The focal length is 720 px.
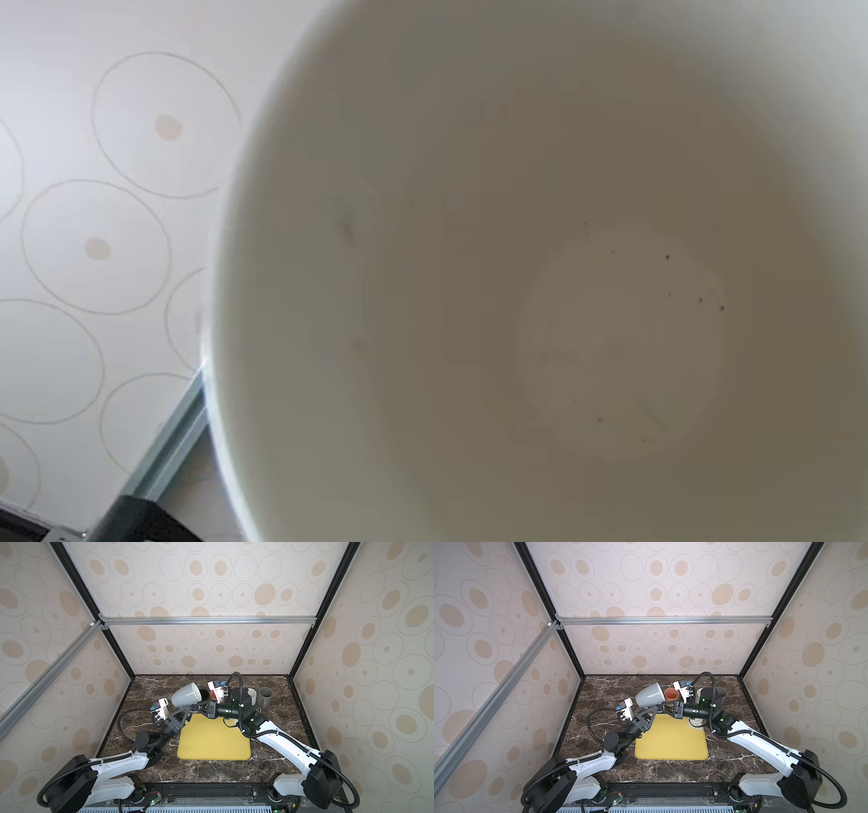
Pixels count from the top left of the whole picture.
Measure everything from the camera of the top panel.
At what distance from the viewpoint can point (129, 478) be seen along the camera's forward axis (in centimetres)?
70.5

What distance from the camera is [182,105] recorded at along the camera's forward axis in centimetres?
64.7

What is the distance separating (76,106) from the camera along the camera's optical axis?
65.2 cm

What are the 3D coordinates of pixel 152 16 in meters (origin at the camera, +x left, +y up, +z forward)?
(0.195, 0.176, 0.632)

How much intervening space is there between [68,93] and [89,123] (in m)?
0.023

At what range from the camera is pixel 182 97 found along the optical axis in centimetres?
64.6

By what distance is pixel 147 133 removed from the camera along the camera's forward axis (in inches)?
25.78

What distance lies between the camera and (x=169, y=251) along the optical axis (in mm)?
678

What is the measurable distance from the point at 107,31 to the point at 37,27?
44 millimetres

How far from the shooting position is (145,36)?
0.636m

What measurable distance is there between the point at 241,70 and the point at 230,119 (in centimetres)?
3.7

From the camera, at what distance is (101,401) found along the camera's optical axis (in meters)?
0.716

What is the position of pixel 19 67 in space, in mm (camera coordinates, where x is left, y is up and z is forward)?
(285, 137, 647)

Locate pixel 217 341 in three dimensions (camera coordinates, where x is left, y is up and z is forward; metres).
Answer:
(0.018, -0.006, 0.071)

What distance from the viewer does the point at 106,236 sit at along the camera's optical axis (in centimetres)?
67.7
